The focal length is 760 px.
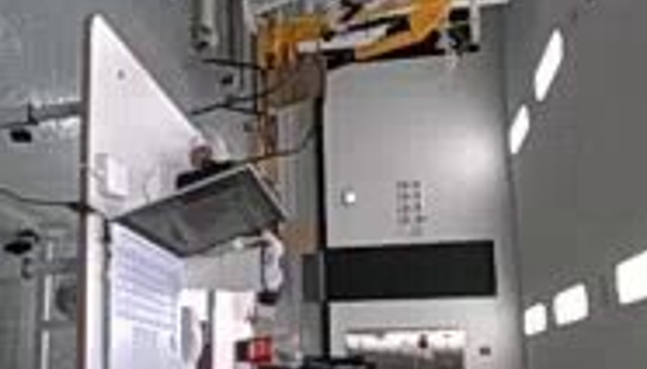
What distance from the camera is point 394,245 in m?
8.58

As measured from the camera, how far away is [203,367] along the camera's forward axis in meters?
1.60

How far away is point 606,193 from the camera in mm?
5721

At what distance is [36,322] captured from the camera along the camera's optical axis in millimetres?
2190

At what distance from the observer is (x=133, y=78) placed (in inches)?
51.77

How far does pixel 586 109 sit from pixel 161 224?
5432 millimetres

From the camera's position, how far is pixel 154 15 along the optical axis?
12.381ft

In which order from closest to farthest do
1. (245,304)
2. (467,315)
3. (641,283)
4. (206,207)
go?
(206,207) < (245,304) < (641,283) < (467,315)

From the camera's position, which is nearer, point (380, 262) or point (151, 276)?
point (151, 276)

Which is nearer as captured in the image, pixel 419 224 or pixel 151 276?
pixel 151 276

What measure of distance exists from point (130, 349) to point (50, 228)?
1.21 metres

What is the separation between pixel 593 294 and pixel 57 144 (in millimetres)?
4756

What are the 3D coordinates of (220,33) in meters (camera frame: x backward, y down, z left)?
(-5.081, -1.011, 0.706)

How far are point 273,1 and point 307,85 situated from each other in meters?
1.26

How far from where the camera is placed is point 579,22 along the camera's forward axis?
6268 mm

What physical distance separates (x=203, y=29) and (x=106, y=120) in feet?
11.50

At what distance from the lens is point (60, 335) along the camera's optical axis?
7.867 feet

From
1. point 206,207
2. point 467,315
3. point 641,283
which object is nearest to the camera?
point 206,207

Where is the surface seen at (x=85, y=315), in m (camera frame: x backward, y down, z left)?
(-1.025, 0.184, 0.339)

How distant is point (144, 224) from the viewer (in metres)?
1.20

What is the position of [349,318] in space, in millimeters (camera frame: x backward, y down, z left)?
(-8571, 1514, -258)

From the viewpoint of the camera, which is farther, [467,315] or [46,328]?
[467,315]

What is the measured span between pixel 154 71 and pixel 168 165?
236.2 cm
